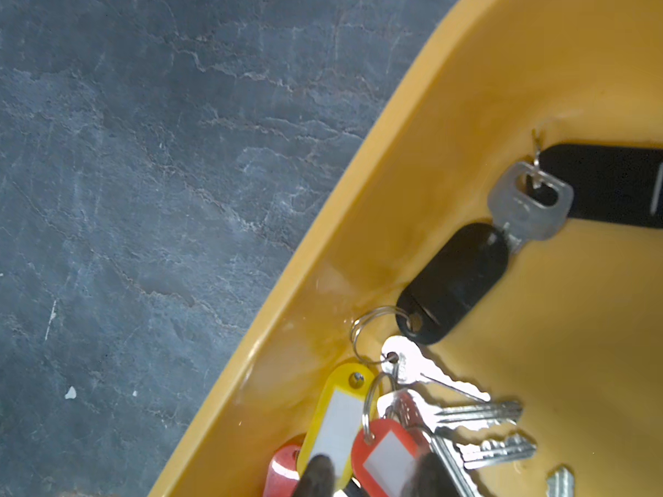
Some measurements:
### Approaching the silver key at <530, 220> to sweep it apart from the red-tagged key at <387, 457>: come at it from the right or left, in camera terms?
left

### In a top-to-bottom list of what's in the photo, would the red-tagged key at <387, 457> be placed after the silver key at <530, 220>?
yes

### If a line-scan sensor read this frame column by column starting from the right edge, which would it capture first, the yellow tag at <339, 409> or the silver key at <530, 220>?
the silver key

